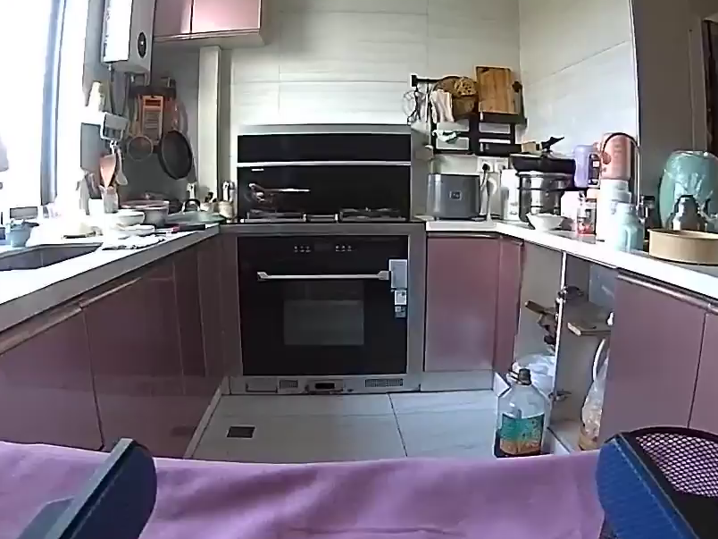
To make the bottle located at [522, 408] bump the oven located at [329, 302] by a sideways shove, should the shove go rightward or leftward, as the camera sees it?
leftward
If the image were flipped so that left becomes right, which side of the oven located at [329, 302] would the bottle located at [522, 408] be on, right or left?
left
